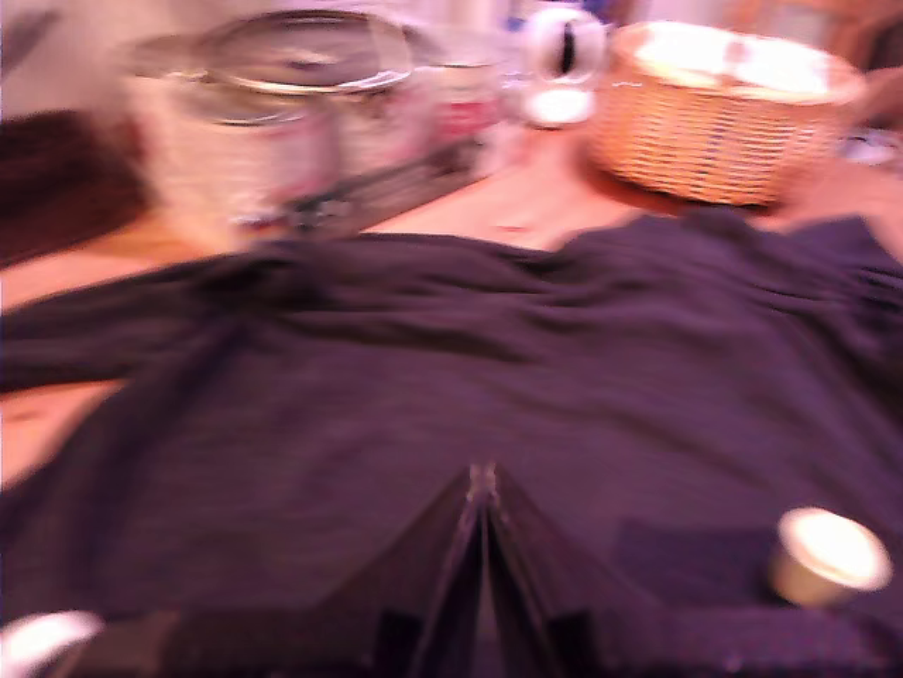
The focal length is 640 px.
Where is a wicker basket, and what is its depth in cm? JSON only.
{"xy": [720, 120], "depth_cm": 55.0}
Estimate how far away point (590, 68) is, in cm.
71.8
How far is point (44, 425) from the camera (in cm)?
37.7
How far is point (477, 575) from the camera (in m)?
0.111
